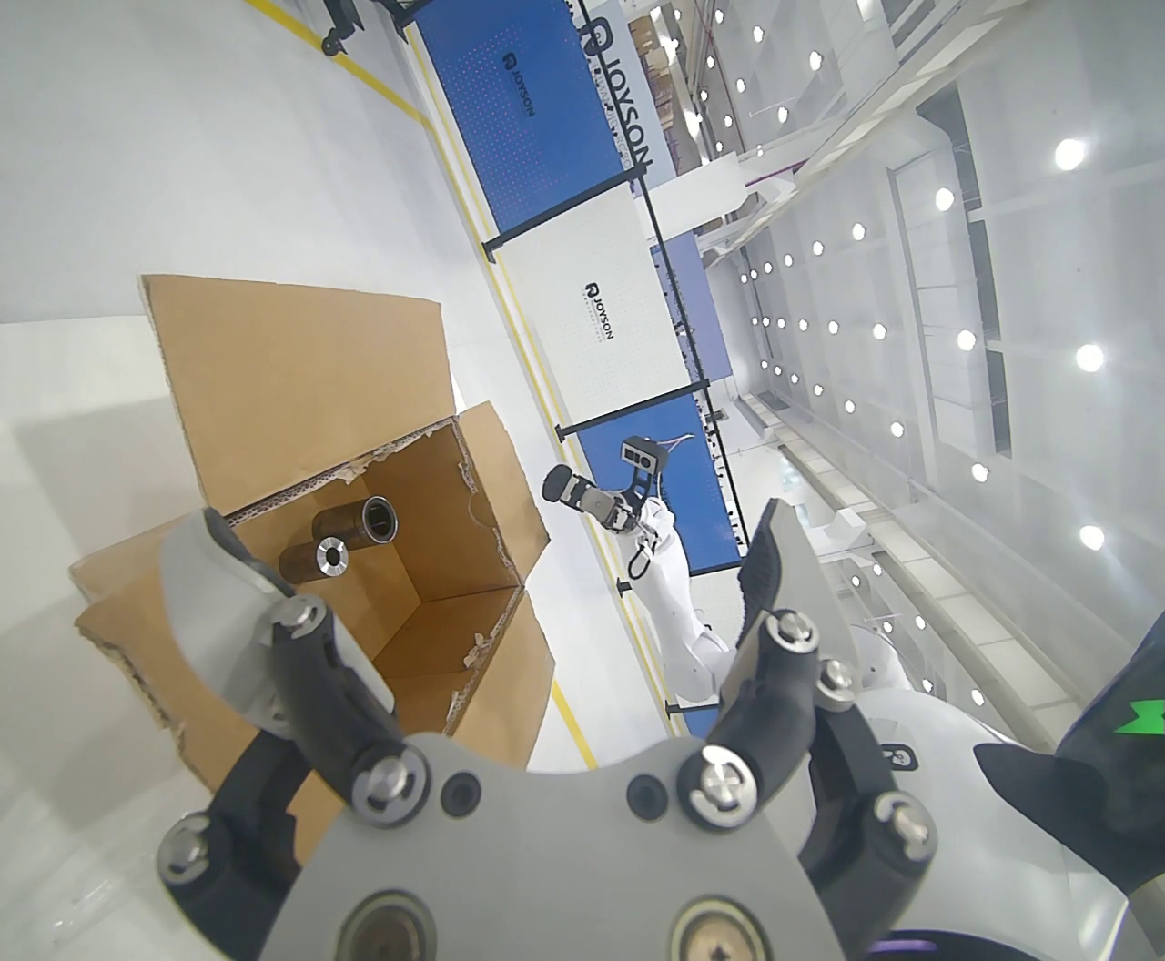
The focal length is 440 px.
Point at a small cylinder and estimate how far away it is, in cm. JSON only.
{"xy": [361, 521], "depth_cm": 43.1}
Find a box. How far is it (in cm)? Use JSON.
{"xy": [309, 399], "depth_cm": 27.7}
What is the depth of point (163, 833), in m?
0.267
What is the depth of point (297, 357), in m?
0.266
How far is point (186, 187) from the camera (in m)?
1.046
